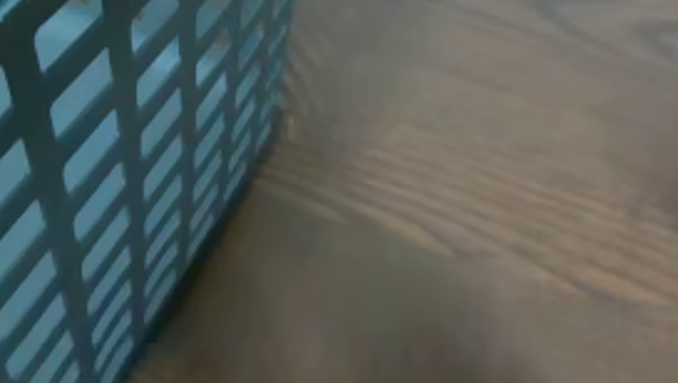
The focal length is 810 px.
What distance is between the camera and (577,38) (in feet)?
1.837

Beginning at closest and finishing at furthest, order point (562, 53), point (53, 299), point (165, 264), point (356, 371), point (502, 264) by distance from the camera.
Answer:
point (53, 299) < point (165, 264) < point (356, 371) < point (502, 264) < point (562, 53)

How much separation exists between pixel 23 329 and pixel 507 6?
440 mm

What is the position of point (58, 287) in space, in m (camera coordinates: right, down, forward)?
(-0.083, 0.028, 0.245)

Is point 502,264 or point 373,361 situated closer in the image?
point 373,361

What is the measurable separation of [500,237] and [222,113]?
0.621 feet

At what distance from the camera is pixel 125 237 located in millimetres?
280

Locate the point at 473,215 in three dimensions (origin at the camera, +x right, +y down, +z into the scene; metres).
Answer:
(0.077, 0.013, 0.456)

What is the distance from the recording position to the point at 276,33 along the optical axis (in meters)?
0.357

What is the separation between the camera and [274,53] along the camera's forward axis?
0.368 m

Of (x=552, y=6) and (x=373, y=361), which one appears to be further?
(x=552, y=6)

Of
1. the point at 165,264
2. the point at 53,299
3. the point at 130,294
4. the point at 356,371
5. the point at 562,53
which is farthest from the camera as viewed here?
the point at 562,53

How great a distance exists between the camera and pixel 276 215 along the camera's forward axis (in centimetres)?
44.8

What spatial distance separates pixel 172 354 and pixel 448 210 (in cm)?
16.9

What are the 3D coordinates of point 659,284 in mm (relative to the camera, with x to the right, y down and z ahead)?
(176, 51, 434)

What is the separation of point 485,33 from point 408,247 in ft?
0.639

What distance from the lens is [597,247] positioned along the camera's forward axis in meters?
0.447

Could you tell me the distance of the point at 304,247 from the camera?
43.6 cm

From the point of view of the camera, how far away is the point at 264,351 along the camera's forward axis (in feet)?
1.299

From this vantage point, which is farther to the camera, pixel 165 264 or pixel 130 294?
pixel 165 264

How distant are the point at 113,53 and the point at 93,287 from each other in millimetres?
93

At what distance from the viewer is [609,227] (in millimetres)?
457
